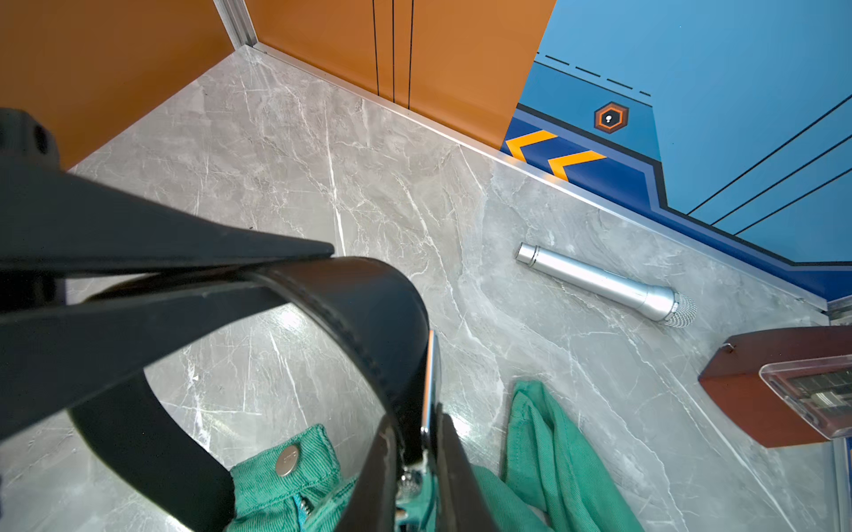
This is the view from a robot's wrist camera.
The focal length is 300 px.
the silver microphone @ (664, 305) less than 7 in from the end effector fingertips
Yes or no?
Answer: no
